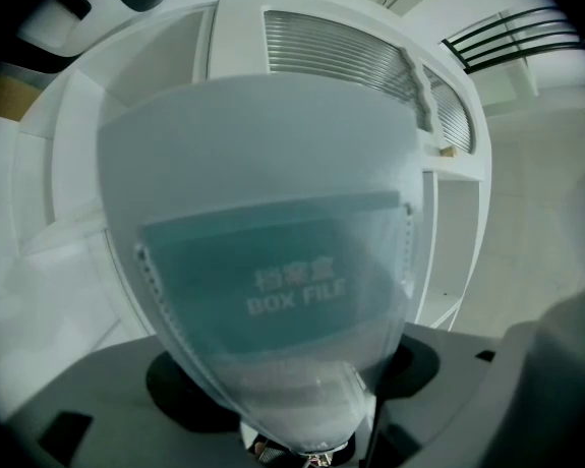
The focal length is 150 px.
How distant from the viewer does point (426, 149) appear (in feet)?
0.550

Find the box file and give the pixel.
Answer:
[280,243]

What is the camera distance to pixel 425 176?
211 mm

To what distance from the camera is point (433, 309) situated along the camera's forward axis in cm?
33.8

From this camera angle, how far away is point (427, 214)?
22.1 cm

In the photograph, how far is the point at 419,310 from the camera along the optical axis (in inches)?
10.02

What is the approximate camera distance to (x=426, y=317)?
1.051 ft

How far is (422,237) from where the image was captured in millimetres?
239

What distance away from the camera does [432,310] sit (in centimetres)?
33.6
